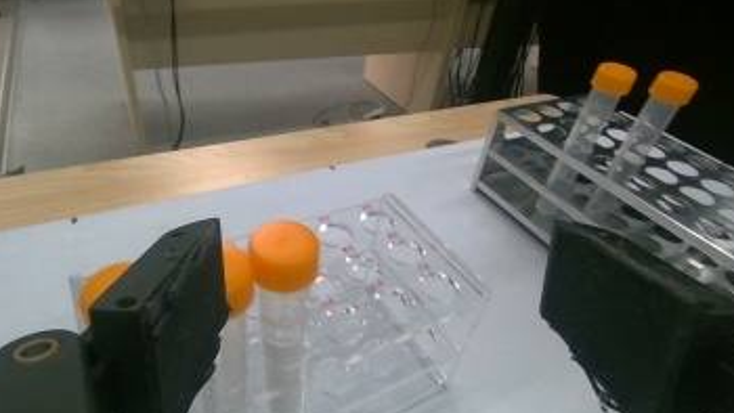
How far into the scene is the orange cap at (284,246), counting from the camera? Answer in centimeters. 13.0 centimeters.
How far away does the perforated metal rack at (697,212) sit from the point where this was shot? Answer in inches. 10.0 inches.
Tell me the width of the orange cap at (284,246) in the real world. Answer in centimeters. 1.9 centimeters.
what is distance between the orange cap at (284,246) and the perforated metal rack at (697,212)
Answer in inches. 9.9 inches.
